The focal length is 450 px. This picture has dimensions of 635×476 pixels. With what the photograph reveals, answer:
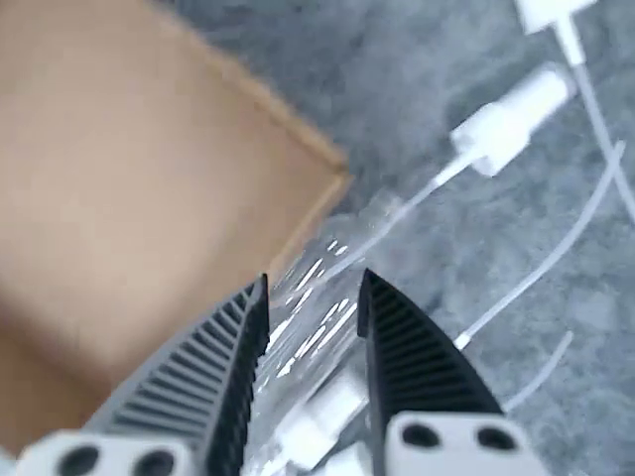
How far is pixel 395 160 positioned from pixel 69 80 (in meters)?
0.155

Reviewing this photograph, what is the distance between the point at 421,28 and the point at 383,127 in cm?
4.1

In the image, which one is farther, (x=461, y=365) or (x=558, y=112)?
(x=558, y=112)

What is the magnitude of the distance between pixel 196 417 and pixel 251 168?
138 mm

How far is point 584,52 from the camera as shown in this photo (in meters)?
0.179

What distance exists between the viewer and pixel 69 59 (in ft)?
0.682

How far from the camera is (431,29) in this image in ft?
0.594

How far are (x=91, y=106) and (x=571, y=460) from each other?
0.906ft

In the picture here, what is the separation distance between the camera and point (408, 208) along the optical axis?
190 millimetres

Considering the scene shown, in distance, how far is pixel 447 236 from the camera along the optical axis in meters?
0.192

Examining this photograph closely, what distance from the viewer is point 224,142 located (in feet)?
0.673

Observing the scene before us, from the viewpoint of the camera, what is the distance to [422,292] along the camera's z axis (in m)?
0.197

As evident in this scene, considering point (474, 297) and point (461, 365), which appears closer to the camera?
point (461, 365)

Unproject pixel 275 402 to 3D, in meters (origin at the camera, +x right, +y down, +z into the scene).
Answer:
(-0.019, 0.076, 0.213)

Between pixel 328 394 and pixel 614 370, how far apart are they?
0.417 ft

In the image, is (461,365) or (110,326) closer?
(461,365)

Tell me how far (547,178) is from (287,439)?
0.158m

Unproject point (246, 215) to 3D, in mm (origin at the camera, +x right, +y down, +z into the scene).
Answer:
(-32, -12, 207)

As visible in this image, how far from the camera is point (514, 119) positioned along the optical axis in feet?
0.567

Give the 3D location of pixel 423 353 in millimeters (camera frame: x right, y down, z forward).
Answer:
(24, 25, 99)

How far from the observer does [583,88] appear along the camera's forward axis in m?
0.182
